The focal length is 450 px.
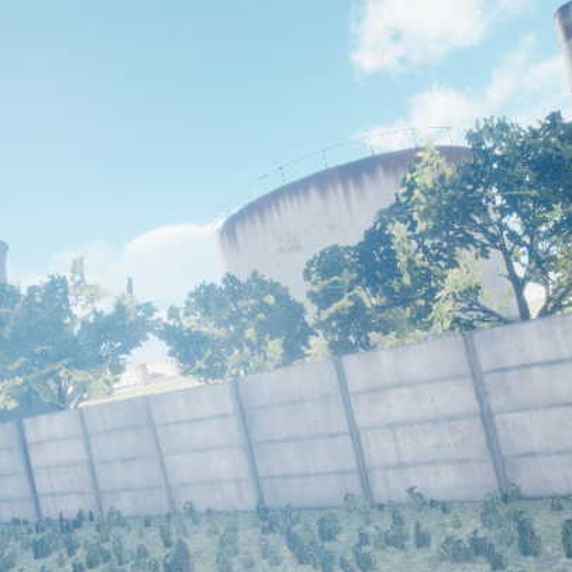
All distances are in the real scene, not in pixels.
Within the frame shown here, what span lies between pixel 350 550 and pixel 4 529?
12.0 m

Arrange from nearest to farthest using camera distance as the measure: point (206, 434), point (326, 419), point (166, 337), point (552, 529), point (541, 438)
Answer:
point (552, 529), point (541, 438), point (326, 419), point (206, 434), point (166, 337)

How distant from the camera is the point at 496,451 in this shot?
33.1ft

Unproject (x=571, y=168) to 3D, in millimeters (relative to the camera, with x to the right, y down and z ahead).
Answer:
(6318, -2514, 11617)

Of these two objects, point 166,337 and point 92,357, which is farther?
point 166,337

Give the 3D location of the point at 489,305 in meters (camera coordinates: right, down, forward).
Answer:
(32.00, 3.84, 77.82)

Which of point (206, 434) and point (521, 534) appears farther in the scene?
point (206, 434)

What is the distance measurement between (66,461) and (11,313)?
5.73 meters

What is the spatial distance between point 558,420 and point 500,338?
1976 mm

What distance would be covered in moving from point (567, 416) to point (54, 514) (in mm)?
15250

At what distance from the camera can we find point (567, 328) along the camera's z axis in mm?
9958

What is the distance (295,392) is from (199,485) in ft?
13.4

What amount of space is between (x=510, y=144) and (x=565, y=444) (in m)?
7.34

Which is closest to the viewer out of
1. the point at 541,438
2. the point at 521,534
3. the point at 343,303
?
the point at 521,534

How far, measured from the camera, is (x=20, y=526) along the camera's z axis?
1404cm

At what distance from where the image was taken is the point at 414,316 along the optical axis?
48.7ft

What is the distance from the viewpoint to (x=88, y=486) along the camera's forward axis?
13515 mm

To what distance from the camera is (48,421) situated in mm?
14166

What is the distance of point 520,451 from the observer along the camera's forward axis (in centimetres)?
1000

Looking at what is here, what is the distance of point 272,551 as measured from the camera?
8.50m

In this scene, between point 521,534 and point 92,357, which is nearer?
point 521,534

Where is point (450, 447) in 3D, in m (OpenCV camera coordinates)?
(3.64, 3.72, 10.40)

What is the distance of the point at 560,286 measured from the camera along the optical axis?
12565 mm
